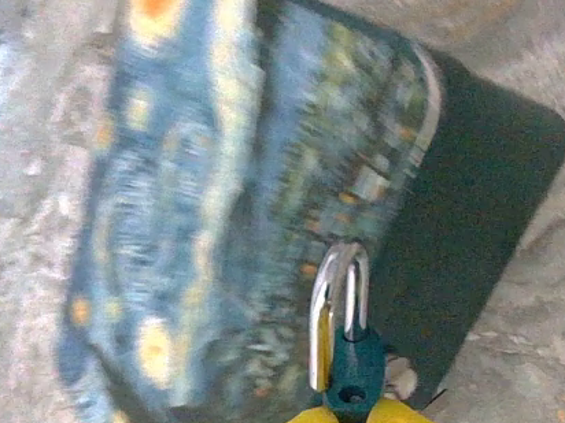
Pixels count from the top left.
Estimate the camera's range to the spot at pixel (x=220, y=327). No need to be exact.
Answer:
15 cm.
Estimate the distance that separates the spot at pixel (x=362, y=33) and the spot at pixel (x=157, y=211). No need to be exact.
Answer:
My estimate is 9 cm.
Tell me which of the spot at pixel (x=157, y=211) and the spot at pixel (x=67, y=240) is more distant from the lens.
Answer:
The spot at pixel (x=67, y=240) is more distant.
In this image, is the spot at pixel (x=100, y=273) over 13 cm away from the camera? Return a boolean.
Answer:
true
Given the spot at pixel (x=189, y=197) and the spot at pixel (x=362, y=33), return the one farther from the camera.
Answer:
That would be the spot at pixel (x=189, y=197).
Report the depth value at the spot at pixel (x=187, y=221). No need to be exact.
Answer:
I'd say 16 cm.
